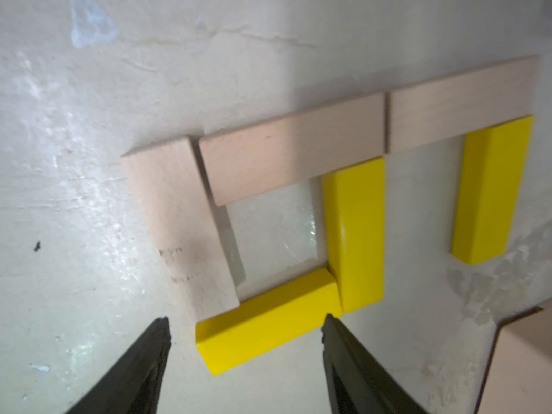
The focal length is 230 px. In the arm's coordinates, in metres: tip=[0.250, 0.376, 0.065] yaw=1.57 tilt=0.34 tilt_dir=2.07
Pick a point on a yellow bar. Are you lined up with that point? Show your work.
Yellow bar: pixel (288, 311)
Where the gripper would land: (229, 285)
Gap right in the image ≈ 0.036 m
Gap up in the image ≈ -0.023 m
Image right, in the arm's axes = (cos(yaw), sin(yaw)) = (cos(1.57), sin(1.57)) = (0.001, 1.000)
Image up, in the arm's axes = (-sin(yaw), cos(yaw)) = (-1.000, 0.001)
Move = gap right × image right + gap up × image up = 0.036 × (0.001, 1.000) + (-0.023) × (-1.000, 0.001) = (0.023, 0.036) m
New position = tip + move = (0.250, 0.376) + (0.023, 0.036) = (0.273, 0.412) m
Distance to move = √(0.023² + 0.036²) = 0.043 m
Lined up (within 0.02 m)? 0.043 ≥ 0.02, so no
